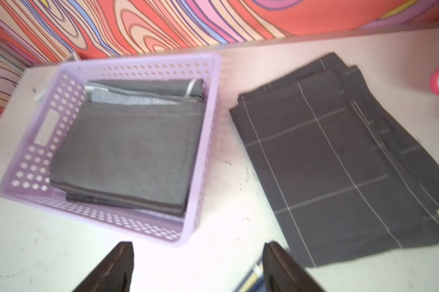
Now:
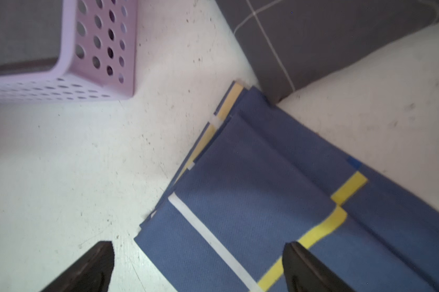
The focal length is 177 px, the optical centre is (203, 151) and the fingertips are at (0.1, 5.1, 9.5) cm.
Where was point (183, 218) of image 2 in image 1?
out of view
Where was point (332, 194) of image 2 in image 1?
out of view
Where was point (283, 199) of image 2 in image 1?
out of view
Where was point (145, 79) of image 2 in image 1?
[207, 220]
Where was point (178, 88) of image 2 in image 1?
[232, 235]
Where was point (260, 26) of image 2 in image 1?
[292, 218]
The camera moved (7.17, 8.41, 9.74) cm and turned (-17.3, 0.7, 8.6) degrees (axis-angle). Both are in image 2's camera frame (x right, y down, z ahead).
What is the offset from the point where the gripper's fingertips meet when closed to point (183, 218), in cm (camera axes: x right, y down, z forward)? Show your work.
Match in image 1: out of view, so can't triangulate
Estimated depth ≈ 16.7 cm
Right of the camera ≈ -1.9 cm
Down from the camera ≈ 5.8 cm
From the fingertips = (right, down, depth) − fingertips = (-1.9, 5.8, 16.7) − (0.1, 5.1, 9.5) = (-2.0, 0.7, 7.2) cm
Between the fingers? no
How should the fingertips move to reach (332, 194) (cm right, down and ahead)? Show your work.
Match in image 1: out of view, so can't triangulate
Estimated depth ≈ 14.0 cm
Right of the camera ≈ 10.2 cm
Down from the camera ≈ 3.2 cm
From the fingertips = (right, down, depth) − fingertips = (10.2, 3.2, 14.0) − (0.1, 5.1, 9.5) = (10.1, -1.9, 4.5) cm
Between the fingers? no
